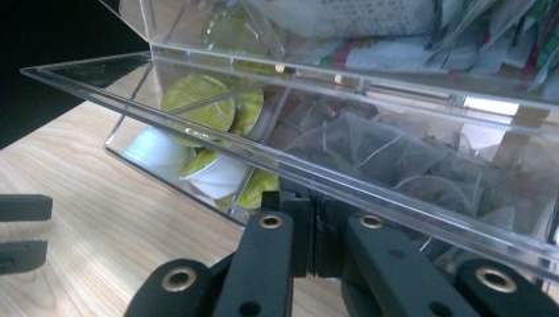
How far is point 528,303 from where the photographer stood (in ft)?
0.159

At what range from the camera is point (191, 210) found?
0.261 meters

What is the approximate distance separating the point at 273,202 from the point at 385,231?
0.035 metres

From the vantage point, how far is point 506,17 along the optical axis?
0.320 ft

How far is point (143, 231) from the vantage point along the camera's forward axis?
253 millimetres

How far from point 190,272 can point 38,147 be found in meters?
0.450

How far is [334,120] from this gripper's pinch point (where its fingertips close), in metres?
0.088

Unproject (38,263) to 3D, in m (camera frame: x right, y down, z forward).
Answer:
(-0.182, 0.080, 0.215)

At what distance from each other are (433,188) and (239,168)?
11.7 cm

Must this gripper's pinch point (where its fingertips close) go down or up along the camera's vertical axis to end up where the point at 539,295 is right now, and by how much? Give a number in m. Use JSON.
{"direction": "down", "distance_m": 0.018}

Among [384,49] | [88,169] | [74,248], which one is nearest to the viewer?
[384,49]

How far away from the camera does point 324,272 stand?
0.082 metres

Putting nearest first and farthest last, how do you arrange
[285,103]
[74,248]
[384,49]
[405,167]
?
[384,49], [405,167], [285,103], [74,248]

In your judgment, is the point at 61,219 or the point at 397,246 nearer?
the point at 397,246

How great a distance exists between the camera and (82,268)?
23.4cm

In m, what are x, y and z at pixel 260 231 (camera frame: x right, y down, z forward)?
(-0.004, 0.017, 0.068)

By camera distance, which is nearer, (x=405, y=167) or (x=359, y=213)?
(x=359, y=213)

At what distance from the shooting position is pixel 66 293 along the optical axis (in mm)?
220

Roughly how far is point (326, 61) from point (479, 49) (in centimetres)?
6.7

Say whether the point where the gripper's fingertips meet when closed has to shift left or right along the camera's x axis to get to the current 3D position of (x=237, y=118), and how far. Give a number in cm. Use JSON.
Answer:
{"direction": "left", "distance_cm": 4.0}

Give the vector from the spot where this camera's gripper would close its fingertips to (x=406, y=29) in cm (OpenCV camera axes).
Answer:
(4.4, -6.0, 0.6)

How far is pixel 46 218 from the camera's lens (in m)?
0.262

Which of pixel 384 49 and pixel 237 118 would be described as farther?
pixel 237 118

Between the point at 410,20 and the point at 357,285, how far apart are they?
4.02 inches

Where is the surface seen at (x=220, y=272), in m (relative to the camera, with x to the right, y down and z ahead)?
(-0.013, 0.025, 0.063)

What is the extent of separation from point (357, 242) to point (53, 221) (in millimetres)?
324

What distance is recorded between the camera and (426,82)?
0.393ft
